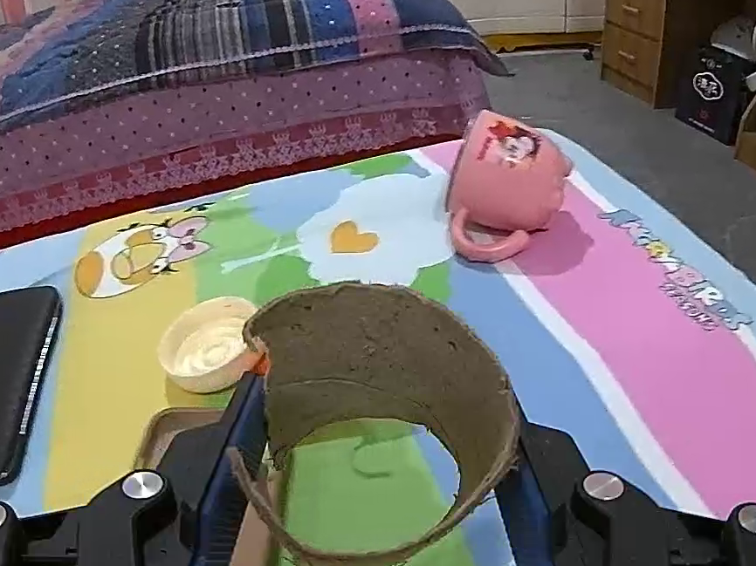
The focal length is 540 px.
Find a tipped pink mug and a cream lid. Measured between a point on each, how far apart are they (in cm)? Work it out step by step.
Tipped pink mug: at (509, 184), depth: about 33.5 cm
Cream lid: at (209, 347), depth: about 28.6 cm
Gap across the image: about 20.2 cm
Depth gap = 33.5 - 28.6 = 4.9 cm
Distance = sqrt(gap across the image^2 + depth gap^2) = sqrt(20.2^2 + 4.9^2) = 20.8 cm
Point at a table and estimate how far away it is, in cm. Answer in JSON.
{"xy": [632, 358], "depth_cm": 26.7}
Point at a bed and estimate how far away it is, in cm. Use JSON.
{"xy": [127, 71], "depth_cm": 93.6}
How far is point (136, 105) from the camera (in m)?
0.95
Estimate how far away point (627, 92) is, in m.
2.01
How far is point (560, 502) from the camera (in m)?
0.07
